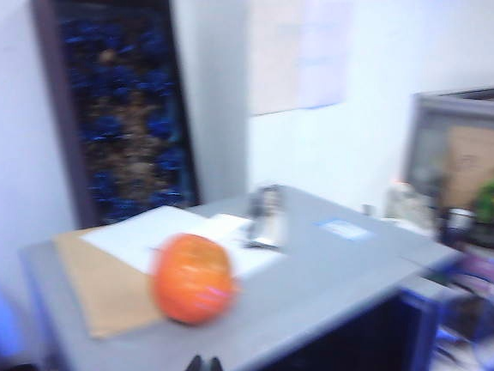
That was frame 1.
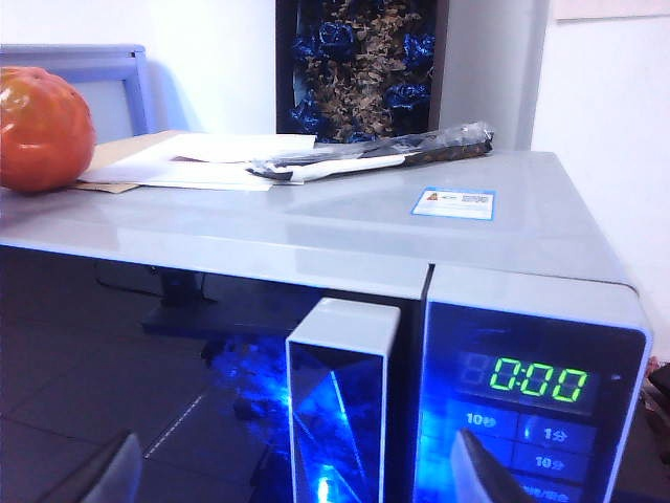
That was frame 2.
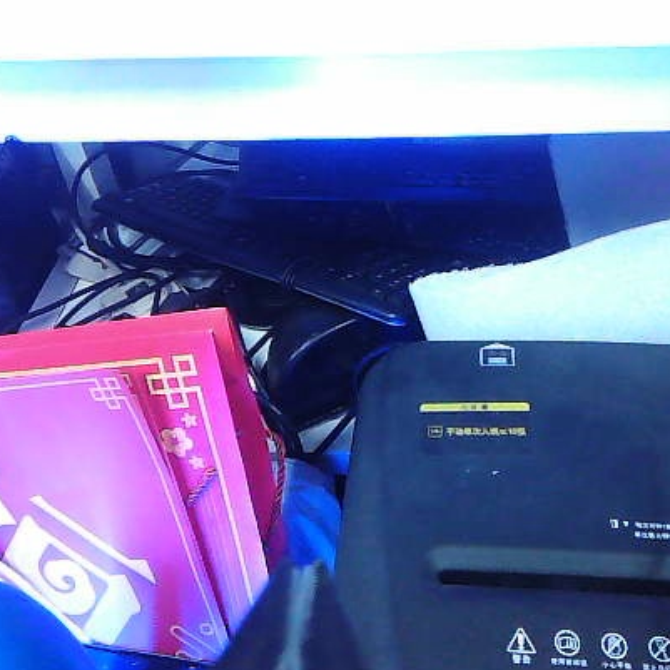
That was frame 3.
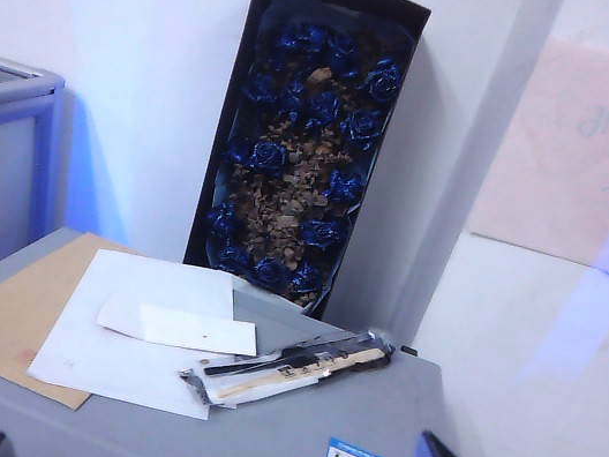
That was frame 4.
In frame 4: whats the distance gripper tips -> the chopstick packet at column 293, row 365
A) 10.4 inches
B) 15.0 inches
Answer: B)
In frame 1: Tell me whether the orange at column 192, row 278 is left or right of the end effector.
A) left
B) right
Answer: A)
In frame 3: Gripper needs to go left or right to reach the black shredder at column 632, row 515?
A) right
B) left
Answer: A)
